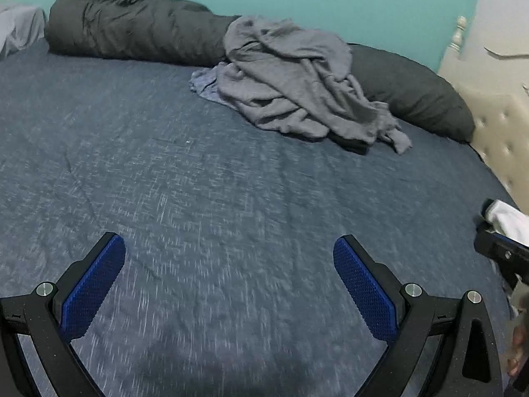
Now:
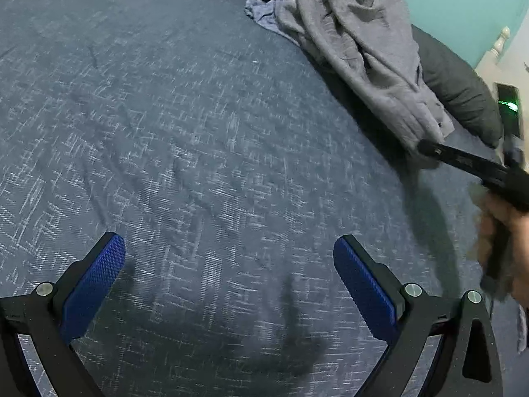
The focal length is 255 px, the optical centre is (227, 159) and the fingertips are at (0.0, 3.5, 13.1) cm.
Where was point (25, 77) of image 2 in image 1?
[23, 181]
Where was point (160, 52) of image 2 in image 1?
[113, 150]
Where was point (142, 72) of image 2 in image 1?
[100, 171]
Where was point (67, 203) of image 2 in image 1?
[61, 265]
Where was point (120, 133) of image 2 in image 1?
[87, 220]
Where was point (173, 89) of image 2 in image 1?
[121, 182]
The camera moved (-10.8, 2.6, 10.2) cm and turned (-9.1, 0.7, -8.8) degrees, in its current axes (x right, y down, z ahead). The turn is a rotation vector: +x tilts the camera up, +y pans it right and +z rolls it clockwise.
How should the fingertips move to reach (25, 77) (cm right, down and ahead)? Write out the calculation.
In image 1: (23, 181)
Lens distortion: too large to triangulate
Depth ≈ 20.3 cm
Right of the camera ≈ -22.1 cm
Down from the camera ≈ -9.0 cm
From the fingertips = (right, down, depth) - fingertips = (-22.1, -9.0, 20.3) - (0.0, 3.5, 13.1) = (-22.1, -12.5, 7.2) cm
Between the fingers? no
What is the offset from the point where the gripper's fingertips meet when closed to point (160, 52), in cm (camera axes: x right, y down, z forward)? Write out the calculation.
In image 1: (113, 150)
Lens distortion: too large to triangulate
Depth ≈ 30.0 cm
Right of the camera ≈ -8.6 cm
Down from the camera ≈ -13.8 cm
From the fingertips = (right, down, depth) - fingertips = (-8.6, -13.8, 30.0) - (0.0, 3.5, 13.1) = (-8.6, -17.3, 16.9) cm
Between the fingers? no
